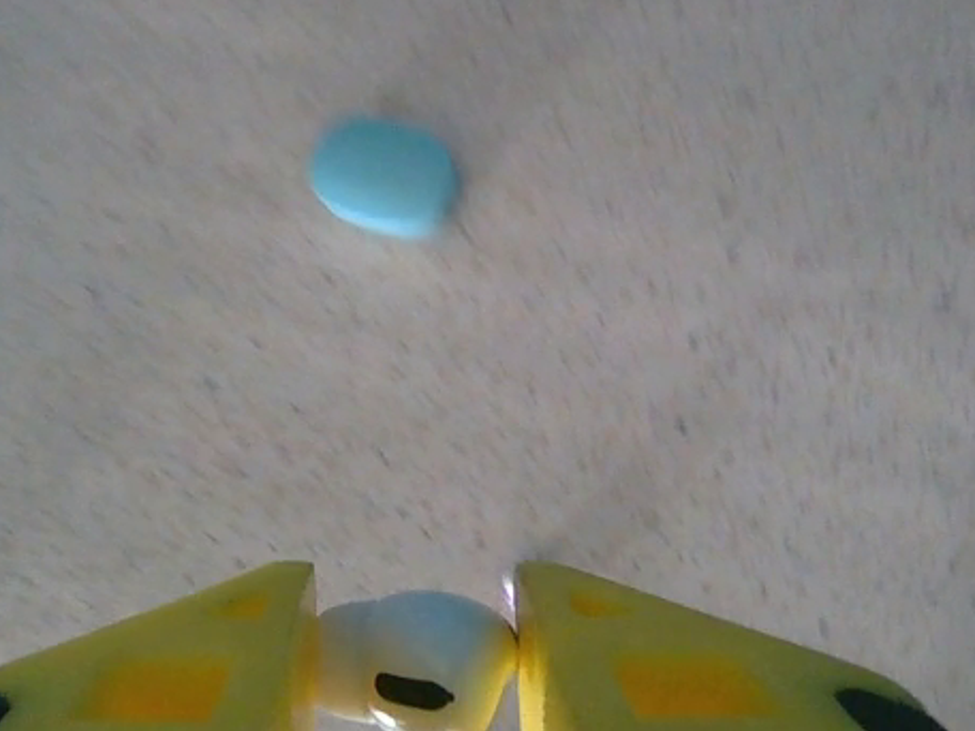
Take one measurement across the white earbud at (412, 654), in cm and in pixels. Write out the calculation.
Real size ≈ 1.5 cm
Edges: (377, 725), (443, 593)
Size in pixels = √((443 − 377)² + (725 − 593)²) = 148 px
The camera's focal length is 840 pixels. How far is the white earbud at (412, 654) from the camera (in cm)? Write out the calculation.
Depth = focal length × real size / size in pixels = 840 × 1.5 / 148 = 8.5 cm
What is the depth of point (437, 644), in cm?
8.5
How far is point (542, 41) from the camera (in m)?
0.346
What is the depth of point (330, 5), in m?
0.371
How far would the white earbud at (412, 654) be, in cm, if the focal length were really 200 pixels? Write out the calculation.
Depth = focal length × real size / size in pixels = 200 × 1.5 / 148 = 2.0 cm
